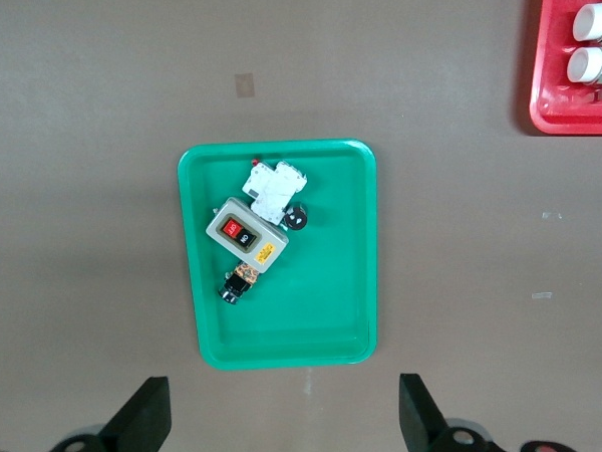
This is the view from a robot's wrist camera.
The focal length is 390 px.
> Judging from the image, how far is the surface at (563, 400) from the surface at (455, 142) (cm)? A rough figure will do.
48cm
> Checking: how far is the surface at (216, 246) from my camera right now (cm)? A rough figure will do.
57cm
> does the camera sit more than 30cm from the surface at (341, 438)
Yes
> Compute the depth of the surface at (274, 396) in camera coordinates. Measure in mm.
632mm
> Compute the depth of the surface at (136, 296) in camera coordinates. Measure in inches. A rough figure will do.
23in
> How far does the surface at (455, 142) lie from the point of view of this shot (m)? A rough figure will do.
0.54m
